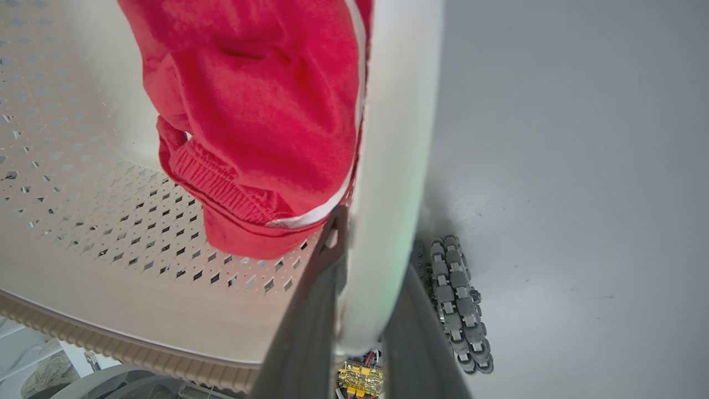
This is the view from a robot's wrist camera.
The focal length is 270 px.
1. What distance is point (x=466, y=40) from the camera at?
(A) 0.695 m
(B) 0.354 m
B
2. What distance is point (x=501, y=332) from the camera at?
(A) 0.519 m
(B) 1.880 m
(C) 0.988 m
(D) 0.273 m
A
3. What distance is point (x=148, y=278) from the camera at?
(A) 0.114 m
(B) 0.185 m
B
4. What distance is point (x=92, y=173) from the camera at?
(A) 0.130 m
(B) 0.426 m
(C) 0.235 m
C
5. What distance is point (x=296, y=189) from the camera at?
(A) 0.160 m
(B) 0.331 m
A
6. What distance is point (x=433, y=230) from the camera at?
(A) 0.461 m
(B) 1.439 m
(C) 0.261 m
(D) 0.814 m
A
